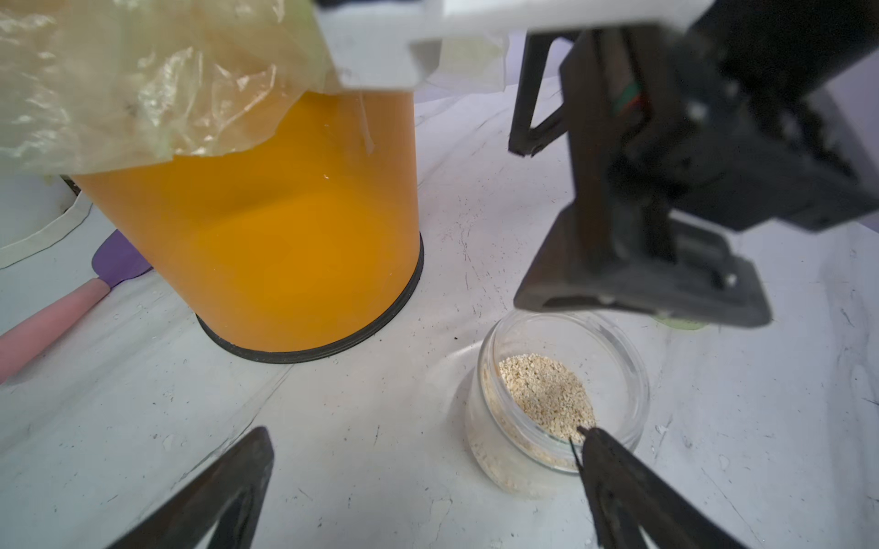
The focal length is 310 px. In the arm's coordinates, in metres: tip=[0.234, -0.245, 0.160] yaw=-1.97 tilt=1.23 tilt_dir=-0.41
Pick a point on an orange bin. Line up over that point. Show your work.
Orange bin: at (276, 231)
Going straight down, the gripper lands at: (427, 517)
Error right in the image ≈ -0.085 m
Error up in the image ≈ 0.101 m
Image right, in the arm's axes = (cos(yaw), sin(yaw)) = (cos(-1.97), sin(-1.97)) = (-0.389, -0.921)
Image up, in the arm's axes = (-sin(yaw), cos(yaw)) = (0.921, -0.389)
Move = error right × image right + error up × image up = -0.085 × (-0.389, -0.921) + 0.101 × (0.921, -0.389) = (0.126, 0.039) m
Target = tip + move = (0.234, -0.245) + (0.126, 0.039) = (0.360, -0.206) m
Distance to move = √(0.126² + 0.039²) = 0.132 m
Lined up already (within 0.02 m)? 0.132 ≥ 0.02, so no
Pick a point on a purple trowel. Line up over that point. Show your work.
Purple trowel: at (120, 264)
Going straight down, the gripper lands at: (427, 517)
Error right in the image ≈ -0.318 m
Error up in the image ≈ 0.195 m
Image right, in the arm's axes = (cos(yaw), sin(yaw)) = (cos(-1.97), sin(-1.97)) = (-0.389, -0.921)
Image up, in the arm's axes = (-sin(yaw), cos(yaw)) = (0.921, -0.389)
Move = error right × image right + error up × image up = -0.318 × (-0.389, -0.921) + 0.195 × (0.921, -0.389) = (0.303, 0.217) m
Target = tip + move = (0.234, -0.245) + (0.303, 0.217) = (0.537, -0.028) m
Distance to move = √(0.303² + 0.217²) = 0.373 m
Lined up already (within 0.02 m)? 0.373 ≥ 0.02, so no
